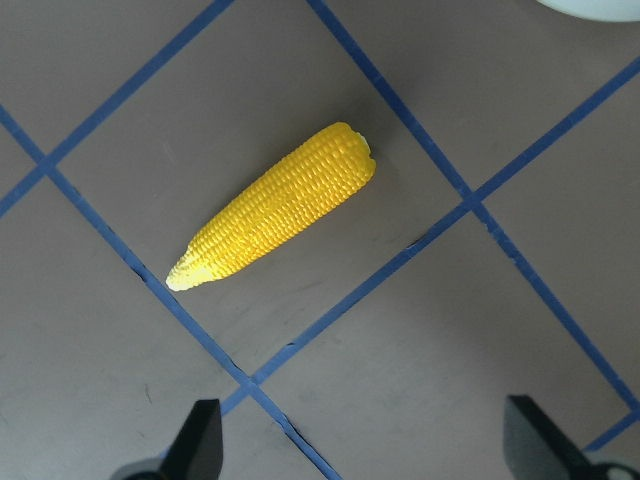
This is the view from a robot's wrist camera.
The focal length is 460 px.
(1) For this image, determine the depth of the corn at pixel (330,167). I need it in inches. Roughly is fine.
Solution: 13
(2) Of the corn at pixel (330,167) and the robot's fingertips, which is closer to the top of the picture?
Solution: the corn at pixel (330,167)
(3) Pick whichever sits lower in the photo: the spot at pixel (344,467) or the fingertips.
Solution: the spot at pixel (344,467)
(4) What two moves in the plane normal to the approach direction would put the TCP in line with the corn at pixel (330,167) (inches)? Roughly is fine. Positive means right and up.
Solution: 0, 4
